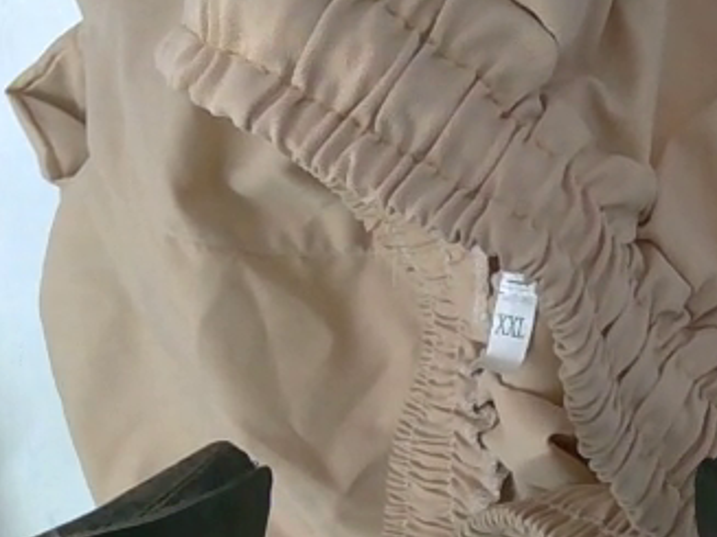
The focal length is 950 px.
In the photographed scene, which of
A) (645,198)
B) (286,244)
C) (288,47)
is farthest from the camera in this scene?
(286,244)

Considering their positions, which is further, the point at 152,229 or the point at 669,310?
the point at 152,229

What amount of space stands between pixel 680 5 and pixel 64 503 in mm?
411

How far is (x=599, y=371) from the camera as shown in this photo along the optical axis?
0.158 meters

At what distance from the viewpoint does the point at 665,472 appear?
169 millimetres

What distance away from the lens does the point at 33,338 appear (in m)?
0.484

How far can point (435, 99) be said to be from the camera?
138mm

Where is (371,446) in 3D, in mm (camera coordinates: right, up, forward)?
(5, -56, 298)

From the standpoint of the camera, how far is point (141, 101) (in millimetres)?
300

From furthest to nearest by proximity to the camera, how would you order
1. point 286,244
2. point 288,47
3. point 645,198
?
point 286,244
point 645,198
point 288,47

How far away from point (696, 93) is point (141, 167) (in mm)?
175

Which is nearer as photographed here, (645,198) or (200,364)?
(645,198)

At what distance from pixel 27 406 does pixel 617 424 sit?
40.3 centimetres

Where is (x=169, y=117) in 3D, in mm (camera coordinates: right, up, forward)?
(-53, 43, 288)

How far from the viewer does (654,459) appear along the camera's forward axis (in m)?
0.168

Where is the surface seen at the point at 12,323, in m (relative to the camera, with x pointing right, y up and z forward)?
(-0.169, -0.028, 0.495)

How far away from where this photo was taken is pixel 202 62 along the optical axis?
0.142 meters

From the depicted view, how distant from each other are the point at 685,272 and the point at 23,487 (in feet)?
1.450

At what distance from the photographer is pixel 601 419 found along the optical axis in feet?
0.527

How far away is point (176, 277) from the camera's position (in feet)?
0.966

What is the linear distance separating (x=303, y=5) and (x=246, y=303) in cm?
16.4
